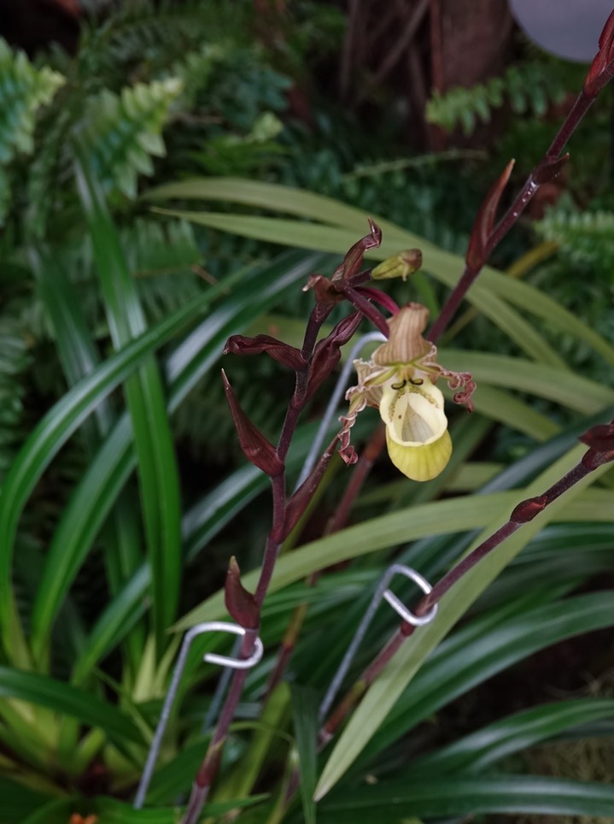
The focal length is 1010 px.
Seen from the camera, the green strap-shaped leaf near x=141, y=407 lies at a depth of 51.3 centimetres.
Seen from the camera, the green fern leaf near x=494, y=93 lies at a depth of 68.1 centimetres.
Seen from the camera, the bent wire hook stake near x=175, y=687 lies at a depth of 41.6 centimetres.
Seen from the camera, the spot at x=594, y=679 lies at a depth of 72.2 centimetres.
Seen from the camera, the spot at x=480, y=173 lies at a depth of 78.3 centimetres.
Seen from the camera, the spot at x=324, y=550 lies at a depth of 46.3 centimetres.
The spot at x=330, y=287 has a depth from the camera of 28.3 centimetres.
